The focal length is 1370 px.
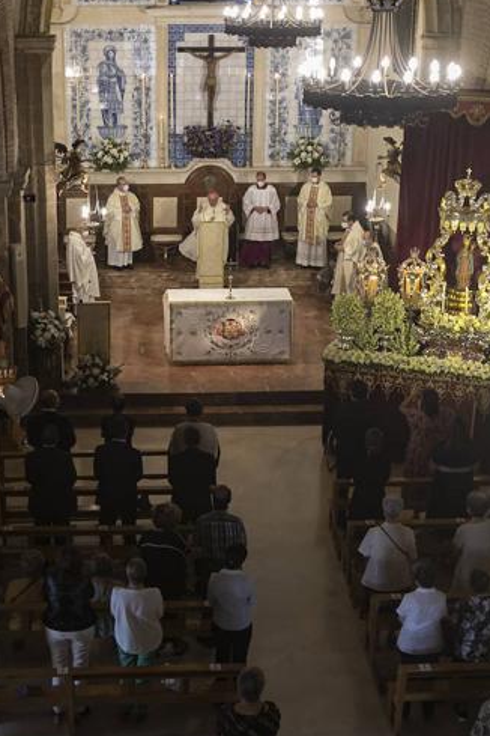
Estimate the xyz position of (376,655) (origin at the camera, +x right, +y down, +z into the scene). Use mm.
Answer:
(1017, 2224, 10609)

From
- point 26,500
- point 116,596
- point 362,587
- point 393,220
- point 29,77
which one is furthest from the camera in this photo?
point 393,220

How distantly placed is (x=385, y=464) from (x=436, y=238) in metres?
4.25

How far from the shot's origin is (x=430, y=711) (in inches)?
393

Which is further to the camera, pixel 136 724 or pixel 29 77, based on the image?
pixel 29 77

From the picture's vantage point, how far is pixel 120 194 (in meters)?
21.7

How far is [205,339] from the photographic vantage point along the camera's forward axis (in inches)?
679

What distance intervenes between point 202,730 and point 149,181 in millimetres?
14658

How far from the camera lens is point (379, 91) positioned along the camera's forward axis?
30.2ft

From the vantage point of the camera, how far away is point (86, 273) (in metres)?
19.4

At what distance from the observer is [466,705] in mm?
10071

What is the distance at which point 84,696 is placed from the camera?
915 cm

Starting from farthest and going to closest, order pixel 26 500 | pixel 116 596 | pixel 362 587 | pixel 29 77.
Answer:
pixel 29 77 → pixel 26 500 → pixel 362 587 → pixel 116 596

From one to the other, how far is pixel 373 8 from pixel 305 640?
16.5 feet

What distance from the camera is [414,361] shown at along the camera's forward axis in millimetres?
14206

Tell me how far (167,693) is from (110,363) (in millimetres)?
8206

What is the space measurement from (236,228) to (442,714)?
45.0 ft

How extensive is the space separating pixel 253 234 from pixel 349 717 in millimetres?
13338

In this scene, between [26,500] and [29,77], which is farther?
[29,77]

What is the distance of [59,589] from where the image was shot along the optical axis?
9.52m

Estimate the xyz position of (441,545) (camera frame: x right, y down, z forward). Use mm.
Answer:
(1708, 1548, 11992)

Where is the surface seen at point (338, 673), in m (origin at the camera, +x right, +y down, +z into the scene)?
(0.73, 2.37, 10.62)

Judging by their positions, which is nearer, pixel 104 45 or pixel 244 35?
pixel 244 35
